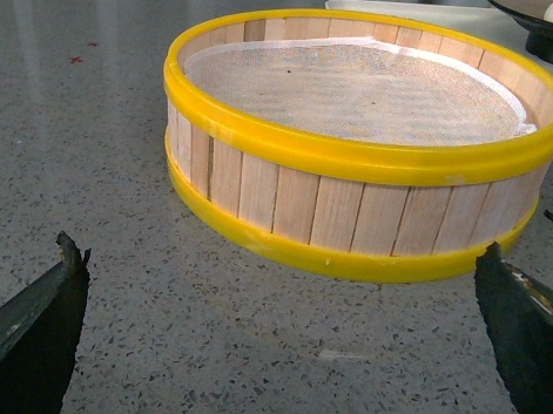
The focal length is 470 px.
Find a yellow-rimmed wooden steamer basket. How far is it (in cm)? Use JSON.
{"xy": [335, 207], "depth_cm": 19.3}
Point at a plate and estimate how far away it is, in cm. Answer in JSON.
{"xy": [552, 39], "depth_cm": 41.1}
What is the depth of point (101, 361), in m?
0.17
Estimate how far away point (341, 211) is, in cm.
19.3
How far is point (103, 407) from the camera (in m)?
0.16
